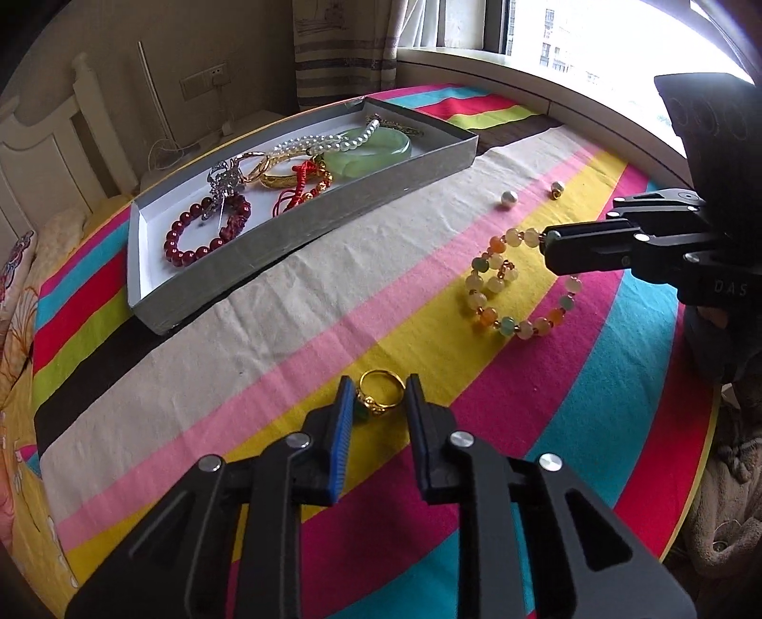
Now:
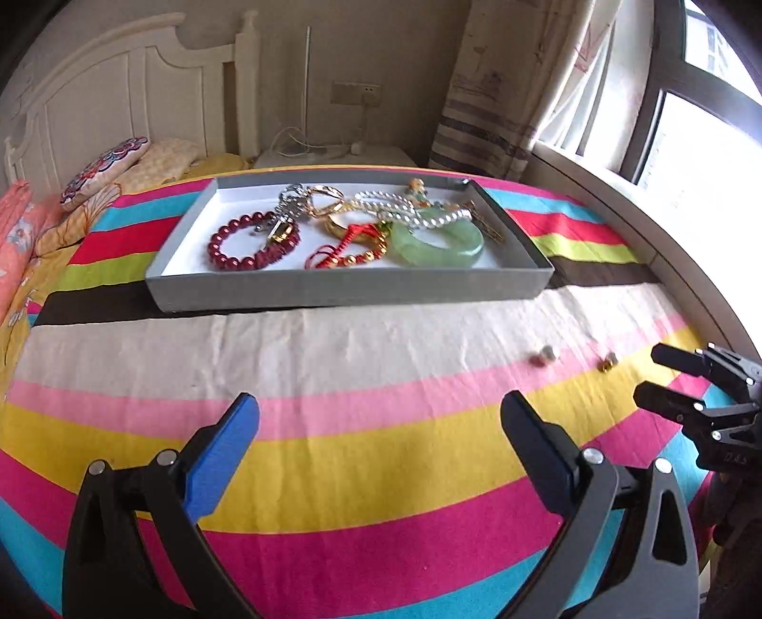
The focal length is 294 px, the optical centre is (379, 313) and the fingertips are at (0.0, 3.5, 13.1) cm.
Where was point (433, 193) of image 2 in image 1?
[339, 120]
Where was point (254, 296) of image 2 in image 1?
[242, 266]
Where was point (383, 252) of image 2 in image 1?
[330, 179]
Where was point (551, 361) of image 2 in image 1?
[514, 204]
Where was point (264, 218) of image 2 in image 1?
[202, 206]
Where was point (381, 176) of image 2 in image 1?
[286, 126]
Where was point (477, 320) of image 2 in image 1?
[439, 196]
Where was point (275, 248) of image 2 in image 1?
[235, 219]
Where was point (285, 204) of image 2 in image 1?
[218, 183]
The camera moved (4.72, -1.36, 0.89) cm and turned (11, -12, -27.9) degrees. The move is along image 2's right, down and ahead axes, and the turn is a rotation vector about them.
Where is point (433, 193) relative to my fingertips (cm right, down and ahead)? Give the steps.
In image 1: (339, 120)
Lens distortion: too large to triangulate
Depth by eye ≈ 30.5 cm
Right of the camera ≈ 6.0 cm
Down from the camera ≈ -13.5 cm
From the fingertips = (right, down, depth) − fingertips = (6.0, -13.5, 30.5) − (0.0, 3.5, 13.1) = (6.0, -17.0, 17.4) cm
Between the fingers? no
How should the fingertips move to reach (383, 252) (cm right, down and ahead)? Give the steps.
In image 1: (330, 179)
Lens distortion: small
With the camera's turn undone = (330, 179) rotated by (-11, 12, 27.9) degrees = (442, 247)
Parallax in x = 442 − 383 = 59 px
Pixels from centre = 442 − 379 = 63 px
Depth = (focal length × move right − pixels from centre × move ahead) / parallax = (294 × 4.72 − 63 × 0.89) / 59 = (1387.68 − 56.07) / 59 = 1331.61 / 59 = 22.6 cm
Right of the camera = (x − centre x) × depth / focal length = (383 − 379) × 22.6 / 294 = 0.3 cm
Down from the camera = (y − centre y) × depth / focal length = (252 − 313) × 22.6 / 294 = -4.7 cm
From the fingertips = (right, down, depth) − fingertips = (0.3, -4.7, 22.6) − (0.0, 3.5, 13.1) = (0.3, -8.2, 9.5) cm
Between the fingers? no
